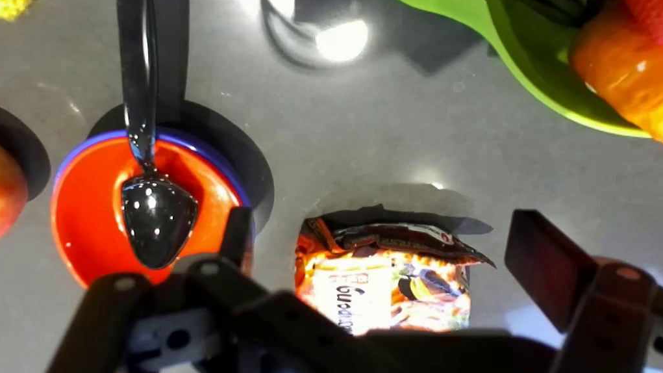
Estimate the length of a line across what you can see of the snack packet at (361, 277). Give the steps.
Physical size ≈ 12.1 cm
Endpoints: (295, 274), (468, 283)
Size in pixels = √((468 − 295)² + (283 − 274)²) = 173 px
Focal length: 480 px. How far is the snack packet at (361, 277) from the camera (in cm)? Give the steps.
Depth = focal length × physical size / size in pixels = 480 × 12.1 / 173 = 33.6 cm
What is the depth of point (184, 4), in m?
0.29
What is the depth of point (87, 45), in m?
0.31
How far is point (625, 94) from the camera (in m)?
0.20
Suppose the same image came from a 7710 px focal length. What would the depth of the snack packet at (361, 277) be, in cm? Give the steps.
Depth = focal length × physical size / size in pixels = 7710 × 12.1 / 173 = 539.3 cm
